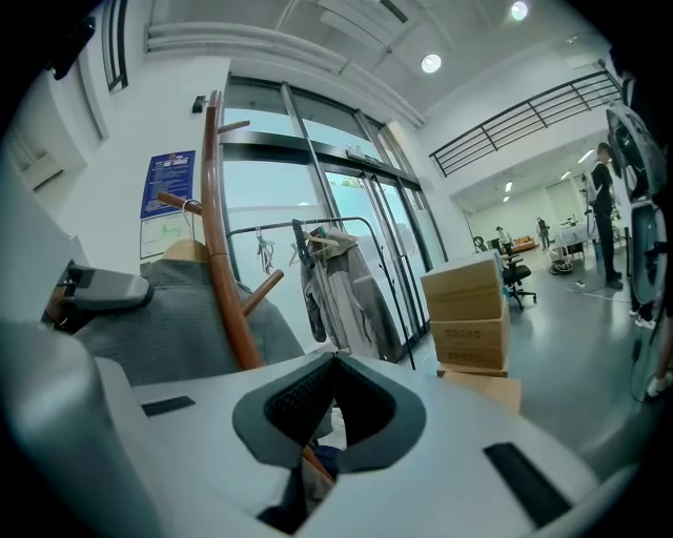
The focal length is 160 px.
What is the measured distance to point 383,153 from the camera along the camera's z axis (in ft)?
8.408

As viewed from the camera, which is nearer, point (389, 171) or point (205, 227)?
point (205, 227)

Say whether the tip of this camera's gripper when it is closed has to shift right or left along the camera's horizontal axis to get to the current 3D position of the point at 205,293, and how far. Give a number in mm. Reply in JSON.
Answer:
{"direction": "left", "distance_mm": 167}

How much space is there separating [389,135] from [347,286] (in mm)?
4313

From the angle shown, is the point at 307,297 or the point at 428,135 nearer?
the point at 307,297

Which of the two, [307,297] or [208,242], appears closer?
[208,242]

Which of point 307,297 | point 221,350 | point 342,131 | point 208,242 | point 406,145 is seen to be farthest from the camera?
point 406,145

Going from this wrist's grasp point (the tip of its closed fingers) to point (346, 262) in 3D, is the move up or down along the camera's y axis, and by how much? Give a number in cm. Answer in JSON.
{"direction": "up", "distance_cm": 10.2}

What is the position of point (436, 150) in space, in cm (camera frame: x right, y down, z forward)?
(267.5, -324.2, 322.7)

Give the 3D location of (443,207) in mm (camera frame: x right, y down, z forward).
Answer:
(2293, -1384, 2923)

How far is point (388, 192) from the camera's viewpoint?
2.272 m

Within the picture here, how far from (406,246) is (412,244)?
0.222m

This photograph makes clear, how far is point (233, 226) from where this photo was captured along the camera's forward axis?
1022 millimetres

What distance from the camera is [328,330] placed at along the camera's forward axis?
3.349 ft

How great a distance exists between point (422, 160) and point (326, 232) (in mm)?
3818

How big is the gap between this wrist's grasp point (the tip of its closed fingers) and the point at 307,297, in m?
0.941

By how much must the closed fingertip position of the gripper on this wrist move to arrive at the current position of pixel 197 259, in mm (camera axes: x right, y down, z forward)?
(-184, -70, 68)

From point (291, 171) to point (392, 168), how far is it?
1885 millimetres

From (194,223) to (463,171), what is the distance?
16.678 feet

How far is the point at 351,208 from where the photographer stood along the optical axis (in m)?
1.715

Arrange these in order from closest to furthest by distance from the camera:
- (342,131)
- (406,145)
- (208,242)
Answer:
(208,242) < (342,131) < (406,145)

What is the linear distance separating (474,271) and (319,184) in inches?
58.42

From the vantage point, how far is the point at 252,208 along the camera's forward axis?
113.9 centimetres

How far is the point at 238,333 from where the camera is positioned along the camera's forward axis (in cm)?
18.9

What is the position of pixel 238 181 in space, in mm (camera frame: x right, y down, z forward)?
(-840, -767, 1112)

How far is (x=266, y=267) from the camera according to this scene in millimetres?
921

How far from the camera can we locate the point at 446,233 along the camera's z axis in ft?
9.564
